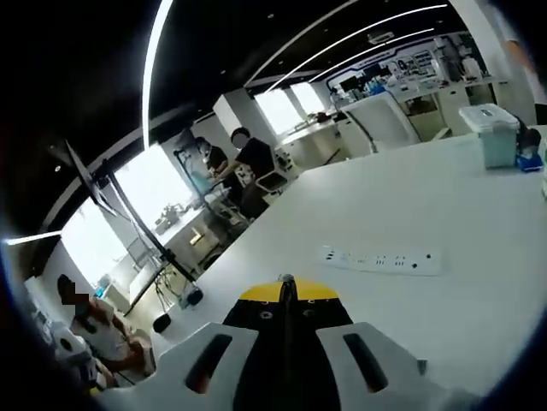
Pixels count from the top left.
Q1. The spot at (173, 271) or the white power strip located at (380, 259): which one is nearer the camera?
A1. It looks like the white power strip located at (380, 259) is nearer.

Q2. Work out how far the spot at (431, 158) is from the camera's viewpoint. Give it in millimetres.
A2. Around 464 millimetres.

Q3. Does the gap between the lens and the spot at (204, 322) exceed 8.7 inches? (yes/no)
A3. yes

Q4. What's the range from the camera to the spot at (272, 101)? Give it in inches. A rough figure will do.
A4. About 198 inches.

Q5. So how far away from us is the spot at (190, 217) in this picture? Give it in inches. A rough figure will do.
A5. 88 inches or so.

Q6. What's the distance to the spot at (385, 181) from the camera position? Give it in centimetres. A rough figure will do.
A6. Depth: 53 centimetres.

